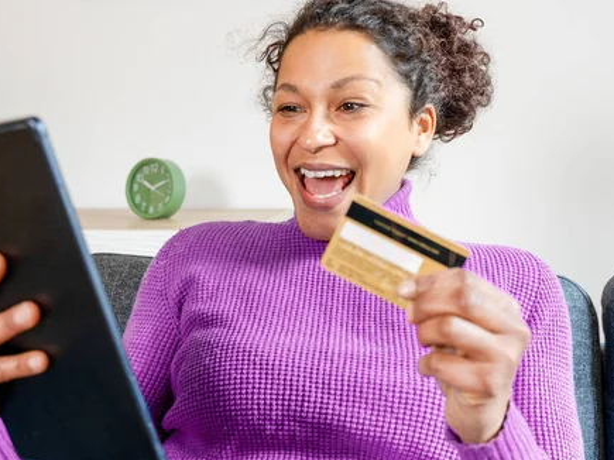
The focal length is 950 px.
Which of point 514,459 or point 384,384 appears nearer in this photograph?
point 514,459

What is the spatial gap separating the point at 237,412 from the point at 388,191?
0.35 m

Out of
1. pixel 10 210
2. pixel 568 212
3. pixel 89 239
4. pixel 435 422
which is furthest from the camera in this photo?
pixel 568 212

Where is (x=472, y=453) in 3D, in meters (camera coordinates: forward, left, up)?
(0.86, -0.15, -0.20)

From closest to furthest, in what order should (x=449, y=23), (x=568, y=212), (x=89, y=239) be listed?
1. (x=449, y=23)
2. (x=89, y=239)
3. (x=568, y=212)

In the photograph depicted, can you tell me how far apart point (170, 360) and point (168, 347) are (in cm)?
2

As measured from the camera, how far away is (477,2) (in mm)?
2120

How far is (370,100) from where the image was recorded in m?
1.19

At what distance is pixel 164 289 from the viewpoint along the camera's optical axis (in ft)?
4.12

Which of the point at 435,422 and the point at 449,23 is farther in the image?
the point at 449,23

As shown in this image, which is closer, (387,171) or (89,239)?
(387,171)

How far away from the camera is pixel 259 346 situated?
1.14 meters

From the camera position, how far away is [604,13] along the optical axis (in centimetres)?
209

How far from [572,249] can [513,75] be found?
1.35ft

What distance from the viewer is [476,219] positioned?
2167mm

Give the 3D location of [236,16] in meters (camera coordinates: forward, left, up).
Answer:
(2.20, 0.16, 0.50)

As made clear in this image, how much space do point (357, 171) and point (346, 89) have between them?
0.10 metres

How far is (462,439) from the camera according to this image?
2.86 feet

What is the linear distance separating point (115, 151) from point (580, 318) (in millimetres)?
1268

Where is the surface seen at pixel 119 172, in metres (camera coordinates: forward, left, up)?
(2.28, 0.45, 0.14)

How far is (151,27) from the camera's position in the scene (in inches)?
87.9

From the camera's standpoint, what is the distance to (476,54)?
1.42 m

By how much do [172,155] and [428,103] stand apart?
1.08 metres
